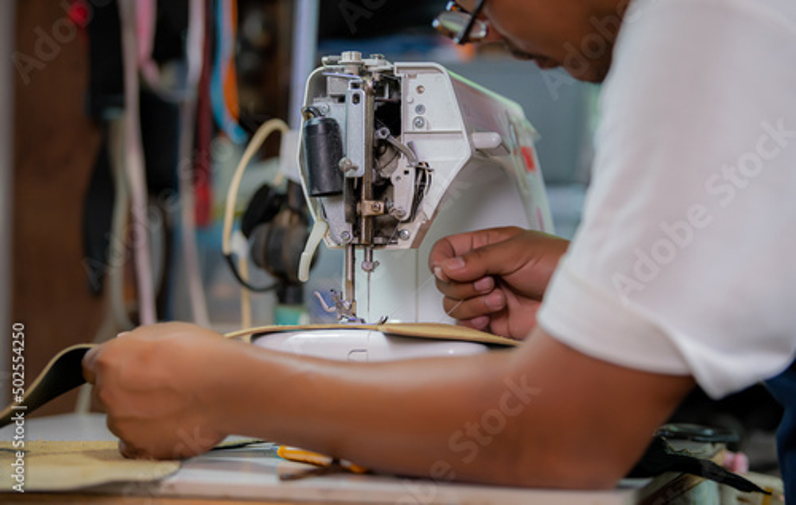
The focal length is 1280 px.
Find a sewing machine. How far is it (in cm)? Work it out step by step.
Position in the image: (409, 176)
Edges: (365, 319), (441, 67)
Apparent size = sqrt((441 - 365)^2 + (319 - 67)^2) = 263 px
Real size ≈ 25.0 cm
Depth = focal length * real size / apparent size = 1280 * 25.0 / 263 = 121.7 cm
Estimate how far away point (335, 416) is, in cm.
92.3
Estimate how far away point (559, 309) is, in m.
0.88
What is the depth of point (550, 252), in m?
1.23
